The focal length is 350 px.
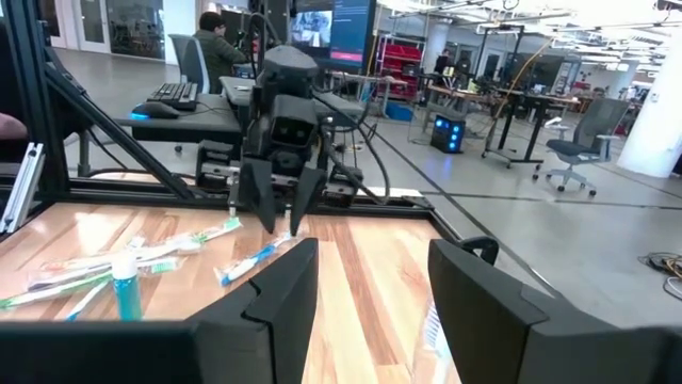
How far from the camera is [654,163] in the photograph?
4913 mm

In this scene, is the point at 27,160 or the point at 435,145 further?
the point at 435,145

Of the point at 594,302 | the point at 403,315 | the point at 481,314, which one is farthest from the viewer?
the point at 594,302

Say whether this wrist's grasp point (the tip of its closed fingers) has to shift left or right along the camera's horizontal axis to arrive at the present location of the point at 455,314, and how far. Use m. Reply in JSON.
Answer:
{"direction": "right", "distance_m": 0.018}

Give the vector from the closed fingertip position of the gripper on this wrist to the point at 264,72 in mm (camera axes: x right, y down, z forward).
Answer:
(-97, -158, 285)

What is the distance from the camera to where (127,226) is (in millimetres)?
579

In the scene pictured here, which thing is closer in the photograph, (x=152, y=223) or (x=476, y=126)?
(x=152, y=223)

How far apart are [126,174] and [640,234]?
415.8 cm

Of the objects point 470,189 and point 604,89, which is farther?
point 604,89

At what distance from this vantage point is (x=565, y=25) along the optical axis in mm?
4893

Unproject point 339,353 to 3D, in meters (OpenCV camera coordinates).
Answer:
(-0.002, 0.184, 0.398)

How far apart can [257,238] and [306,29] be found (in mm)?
804

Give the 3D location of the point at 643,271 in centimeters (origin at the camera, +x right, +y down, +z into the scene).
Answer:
(227.8, 58.4, 258.2)

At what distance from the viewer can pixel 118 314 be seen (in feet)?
1.322

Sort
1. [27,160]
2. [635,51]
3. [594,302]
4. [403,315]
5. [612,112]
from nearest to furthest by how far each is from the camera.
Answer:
[403,315] < [27,160] < [594,302] < [612,112] < [635,51]

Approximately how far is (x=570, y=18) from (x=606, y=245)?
3676 millimetres

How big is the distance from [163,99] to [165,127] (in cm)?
17.7

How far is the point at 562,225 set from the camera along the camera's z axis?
3193mm

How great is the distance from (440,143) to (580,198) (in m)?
1.901

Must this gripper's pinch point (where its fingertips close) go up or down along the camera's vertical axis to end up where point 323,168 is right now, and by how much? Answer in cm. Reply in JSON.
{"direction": "up", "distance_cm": 4.9}

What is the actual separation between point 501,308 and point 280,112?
324mm

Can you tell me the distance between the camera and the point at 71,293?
41.9cm

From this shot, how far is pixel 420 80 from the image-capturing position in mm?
5593

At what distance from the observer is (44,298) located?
1.327 feet

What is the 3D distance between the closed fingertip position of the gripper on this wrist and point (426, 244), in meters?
0.587

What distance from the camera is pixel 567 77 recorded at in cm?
490.4

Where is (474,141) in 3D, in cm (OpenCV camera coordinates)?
(221.1, -86.6, 569.7)
